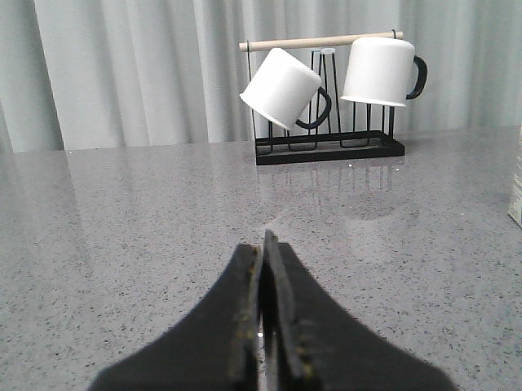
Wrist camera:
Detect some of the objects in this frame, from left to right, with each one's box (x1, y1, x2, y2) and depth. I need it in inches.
white mug: [240, 48, 331, 130], 20.9 in
black metal mug rack: [252, 50, 405, 165], 27.8 in
white mug: [340, 37, 427, 107], 20.9 in

